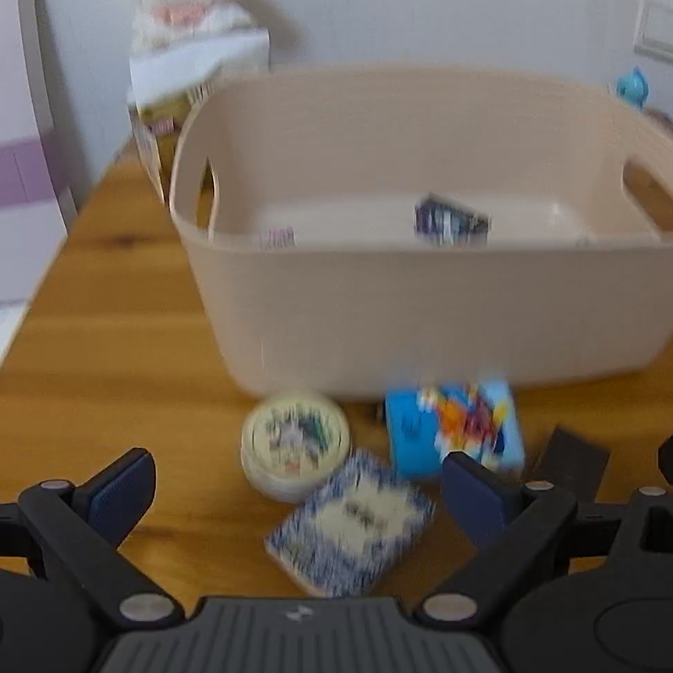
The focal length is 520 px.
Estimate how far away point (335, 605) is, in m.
0.062
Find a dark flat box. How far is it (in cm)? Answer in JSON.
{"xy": [573, 461], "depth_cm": 21.3}
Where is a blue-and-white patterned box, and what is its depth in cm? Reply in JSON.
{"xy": [349, 532], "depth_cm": 20.9}
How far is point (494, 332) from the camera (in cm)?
22.3
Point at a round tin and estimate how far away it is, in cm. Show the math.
Location: (296, 443)
Opposite edges: (247, 480), (336, 404)
Size in pixels = sqrt((336 - 247)**2 + (480 - 404)**2) = 117 px
Actual size ~ 5.7 cm
Distance from the camera = focal length * actual size / size in pixels = 520 * 5.7 / 117 = 25.3 cm
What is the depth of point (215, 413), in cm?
28.2
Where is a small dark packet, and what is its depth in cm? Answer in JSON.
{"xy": [452, 218], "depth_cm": 34.9}
